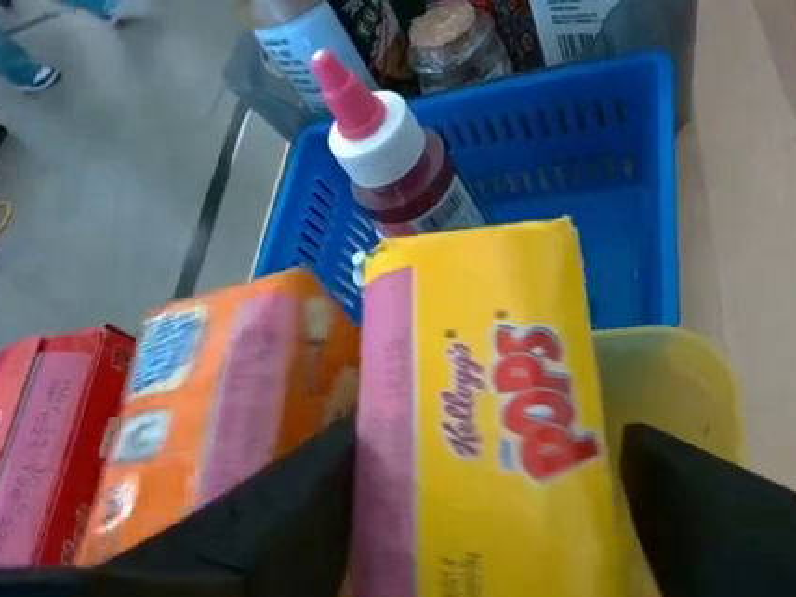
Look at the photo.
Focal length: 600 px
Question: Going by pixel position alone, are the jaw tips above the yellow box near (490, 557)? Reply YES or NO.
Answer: YES

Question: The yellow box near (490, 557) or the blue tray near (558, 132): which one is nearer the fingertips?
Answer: The yellow box

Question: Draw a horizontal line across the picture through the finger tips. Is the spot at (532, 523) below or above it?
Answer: Below

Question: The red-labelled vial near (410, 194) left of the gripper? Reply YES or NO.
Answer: YES

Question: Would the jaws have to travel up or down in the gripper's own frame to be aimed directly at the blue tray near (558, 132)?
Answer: Up

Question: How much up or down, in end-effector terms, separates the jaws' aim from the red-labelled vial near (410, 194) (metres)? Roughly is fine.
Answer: Up by 0.03 m

